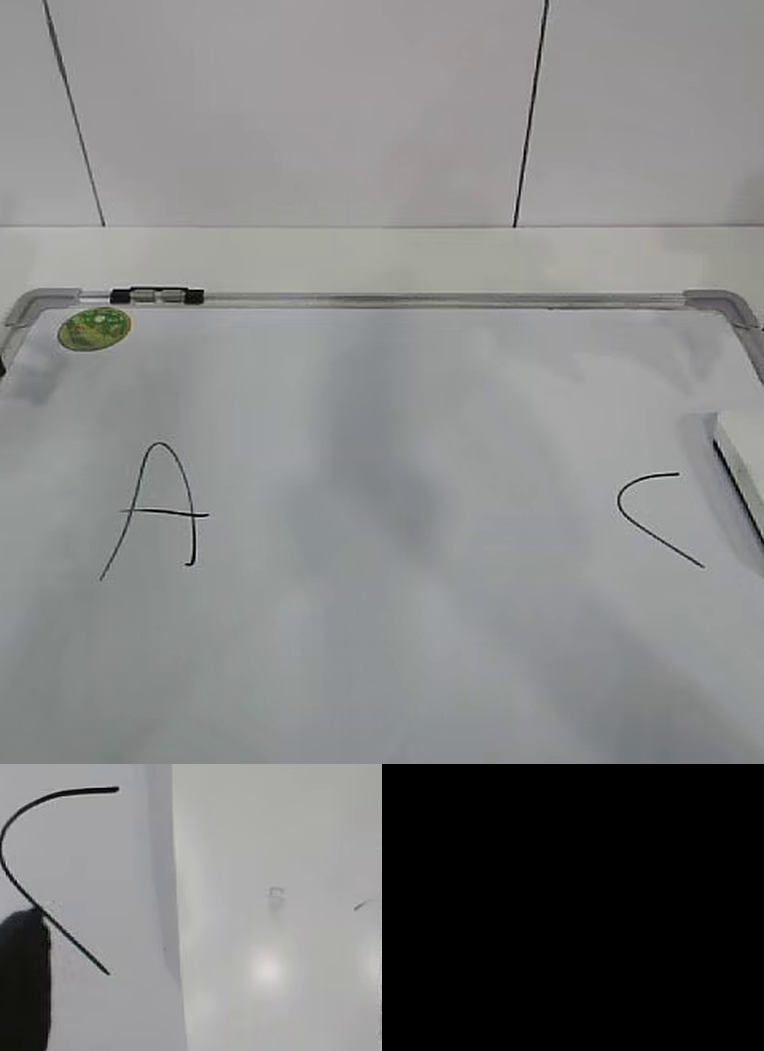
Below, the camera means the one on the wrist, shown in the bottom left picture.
Please tell me the depth of the surface at [344, 927] as seen from the camera. Measure in centimeters. Answer: 20.4
ok so the surface at [170, 959] and the surface at [312, 809], which one is further away from the camera in this shot Answer: surface at [170, 959]
How far does the surface at [42, 1005] lie from the point of view of this shot in centimeters? Answer: 11.8
From the viewpoint of this shot, is the surface at [59, 768] under 18 cm away? True or false? Answer: False
Say the depth of the surface at [192, 963]. Measure in centimeters. Answer: 22.3
the camera and the surface at [189, 872] more than 8.9 cm apart? True or false? Answer: True
If you measured straight from the surface at [344, 927] to the surface at [59, 768] with a ruler, what would you get in centimeters? Answer: 10.8
